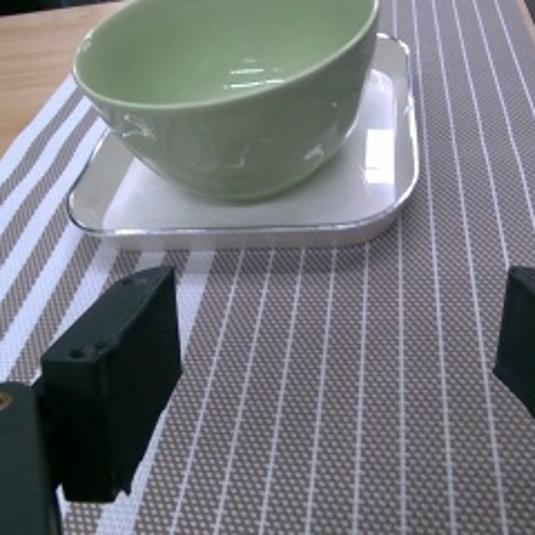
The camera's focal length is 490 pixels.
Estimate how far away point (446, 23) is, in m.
0.30
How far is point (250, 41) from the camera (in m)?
0.24
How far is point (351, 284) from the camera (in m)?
0.18
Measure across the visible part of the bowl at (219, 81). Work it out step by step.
True size: about 9.5 cm
Edge pixels: (90, 100), (357, 100)
Size in the image = 357 - 90 = 267 px
